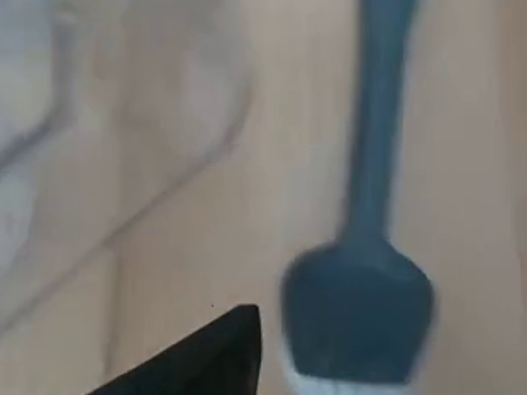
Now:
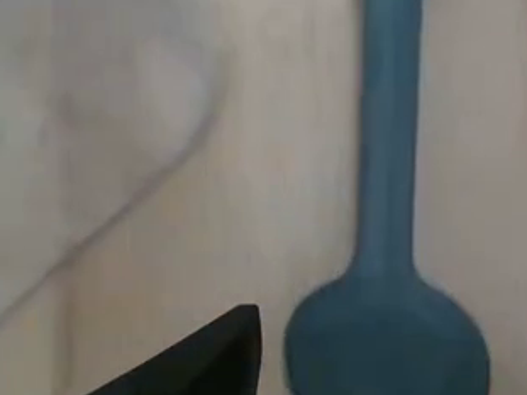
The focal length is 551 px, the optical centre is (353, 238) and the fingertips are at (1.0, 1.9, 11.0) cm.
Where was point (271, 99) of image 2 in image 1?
[285, 106]
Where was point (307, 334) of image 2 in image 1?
[301, 285]
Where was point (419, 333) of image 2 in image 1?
[387, 290]
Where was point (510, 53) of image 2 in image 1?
[483, 76]
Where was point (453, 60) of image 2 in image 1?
[435, 80]
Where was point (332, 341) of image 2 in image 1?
[320, 295]
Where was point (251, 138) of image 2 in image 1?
[268, 138]
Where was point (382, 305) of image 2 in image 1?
[359, 265]
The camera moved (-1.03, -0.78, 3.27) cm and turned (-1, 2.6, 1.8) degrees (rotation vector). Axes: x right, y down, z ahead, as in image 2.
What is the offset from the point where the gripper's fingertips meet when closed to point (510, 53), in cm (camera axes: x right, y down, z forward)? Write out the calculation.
Same point in image 1: (483, 76)
Lens distortion: small
With the camera's turn undone = (483, 76) rotated by (1, -2.6, -1.8) degrees = (452, 63)
Shift in x = 452 - 510 = -58 px
Pixels from centre = 452 - 353 = 99 px
Depth = (focal length * move right - pixels from centre * move ahead) / shift = (551 * (-1.03) - 99 * 3.27) / (-58) = (-567.53 - 323.73) / (-58) = -891.26 / (-58) = 15.4 cm
Right of the camera = (x - centre x) * depth / focal length = (510 - 353) * 15.4 / 551 = 4.4 cm
Down from the camera = (y - centre y) * depth / focal length = (53 - 238) * 15.4 / 551 = -5.2 cm
Offset = (right, down, depth) - fingertips = (4.4, -5.2, 15.4) - (1.0, 1.9, 11.0) = (3.4, -7.1, 4.4) cm
Between the fingers? no
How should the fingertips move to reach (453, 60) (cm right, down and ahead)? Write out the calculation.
Same point in image 1: (435, 80)
Lens distortion: small
With the camera's turn undone = (435, 80) rotated by (1, -2.6, -1.8) degrees = (405, 68)
Shift in x = 405 - 453 = -48 px
Pixels from centre = 405 - 353 = 52 px
Depth = (focal length * move right - pixels from centre * move ahead) / shift = (551 * (-1.03) - 52 * 3.27) / (-48) = (-567.53 - 170.04) / (-48) = -737.57 / (-48) = 15.4 cm
Right of the camera = (x - centre x) * depth / focal length = (453 - 353) * 15.4 / 551 = 2.8 cm
Down from the camera = (y - centre y) * depth / focal length = (60 - 238) * 15.4 / 551 = -5.0 cm
Offset = (right, down, depth) - fingertips = (2.8, -5.0, 15.4) - (1.0, 1.9, 11.0) = (1.8, -6.9, 4.4) cm
Between the fingers? no
